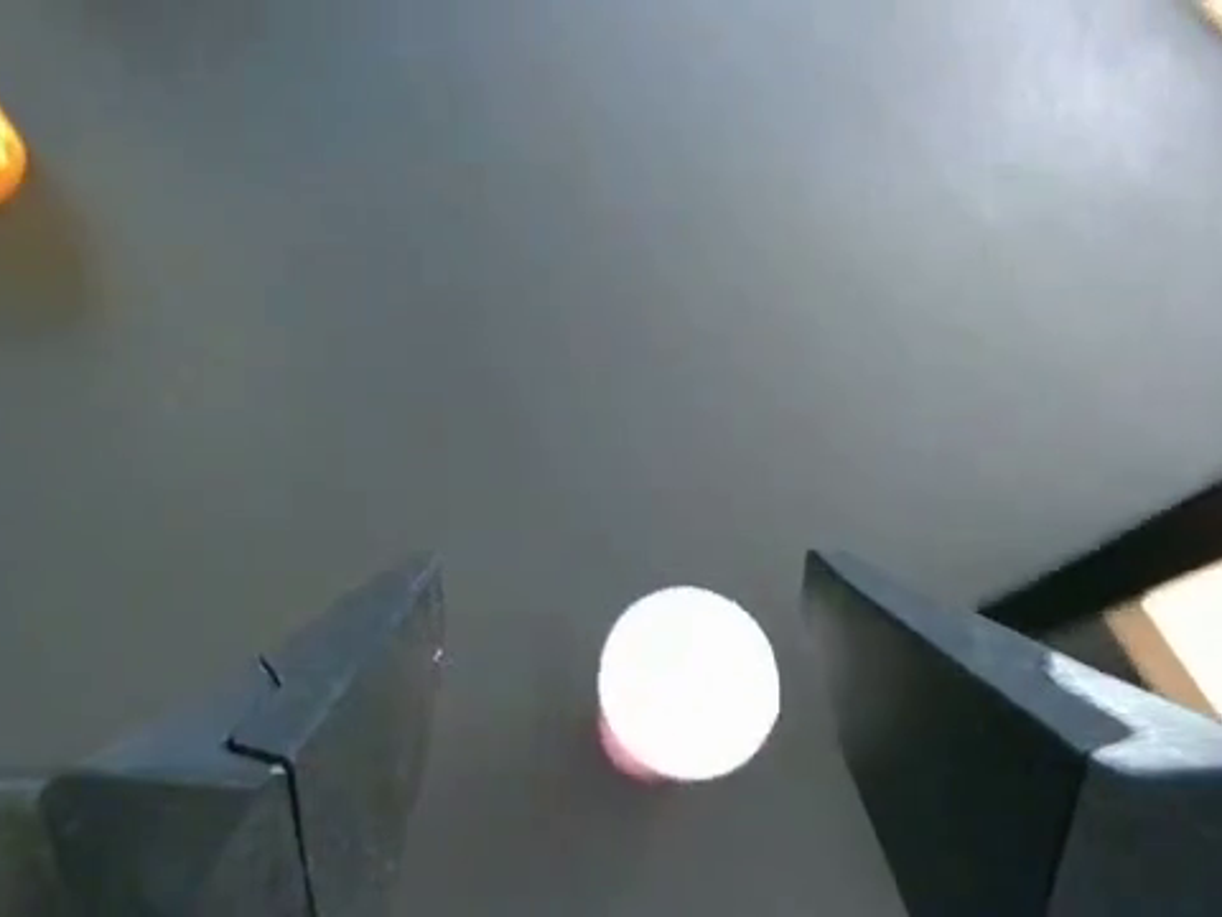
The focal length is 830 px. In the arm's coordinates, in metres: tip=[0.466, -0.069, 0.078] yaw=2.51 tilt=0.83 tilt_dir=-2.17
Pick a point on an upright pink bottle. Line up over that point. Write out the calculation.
Upright pink bottle: at (691, 686)
Spot straight below the gripper: (638, 636)
Gap right in the image ≈ 0.008 m
Gap up in the image ≈ -0.007 m
Image right, in the arm's axes = (cos(yaw), sin(yaw)) = (cos(2.51), sin(2.51)) = (-0.807, 0.590)
Image up, in the arm's axes = (-sin(yaw), cos(yaw)) = (-0.590, -0.807)
Move = gap right × image right + gap up × image up = 0.008 × (-0.807, 0.590) + (-0.007) × (-0.590, -0.807) = (-0.002, 0.010) m
New position = tip + move = (0.466, -0.069) + (-0.002, 0.010) = (0.464, -0.059) m
Length of the move = √((-0.002)² + 0.010²) = 0.010 m
Already lined up (within 0.02 m)? 0.010 < 0.02, so yes
